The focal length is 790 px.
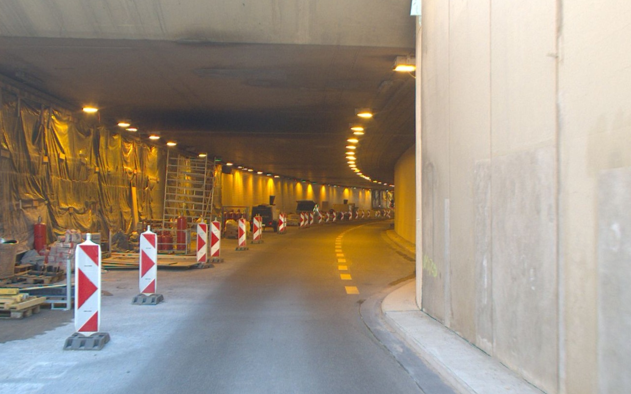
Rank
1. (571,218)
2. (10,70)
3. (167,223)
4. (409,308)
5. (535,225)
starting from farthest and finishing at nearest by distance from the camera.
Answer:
(167,223) > (10,70) > (409,308) > (535,225) > (571,218)

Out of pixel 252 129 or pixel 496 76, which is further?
pixel 252 129

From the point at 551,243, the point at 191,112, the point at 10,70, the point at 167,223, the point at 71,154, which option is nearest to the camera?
the point at 551,243

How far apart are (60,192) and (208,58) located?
8.89 metres

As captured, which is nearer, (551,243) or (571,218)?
(571,218)

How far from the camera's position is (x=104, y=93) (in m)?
20.9

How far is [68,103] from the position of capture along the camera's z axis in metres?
22.9

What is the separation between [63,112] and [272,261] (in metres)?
7.50

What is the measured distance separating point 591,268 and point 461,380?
207 centimetres

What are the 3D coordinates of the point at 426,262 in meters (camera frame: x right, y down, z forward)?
(1.70, 0.96, 12.21)

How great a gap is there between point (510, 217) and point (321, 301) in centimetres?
696

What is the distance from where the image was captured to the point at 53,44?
14651mm

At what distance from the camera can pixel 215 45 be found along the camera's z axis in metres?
14.6

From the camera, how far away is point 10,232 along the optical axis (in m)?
18.3

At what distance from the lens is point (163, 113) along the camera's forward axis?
2535 cm

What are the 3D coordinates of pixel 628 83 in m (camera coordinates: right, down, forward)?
(2.04, -0.70, 5.30)

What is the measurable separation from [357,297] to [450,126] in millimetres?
5452

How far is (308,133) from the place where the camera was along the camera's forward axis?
104ft

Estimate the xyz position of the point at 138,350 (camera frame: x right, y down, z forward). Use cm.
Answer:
(-207, 171, 909)

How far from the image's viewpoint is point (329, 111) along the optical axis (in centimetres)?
2433

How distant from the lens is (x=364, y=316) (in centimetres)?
1252

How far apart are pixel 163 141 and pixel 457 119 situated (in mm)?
28108

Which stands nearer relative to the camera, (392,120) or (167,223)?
(392,120)
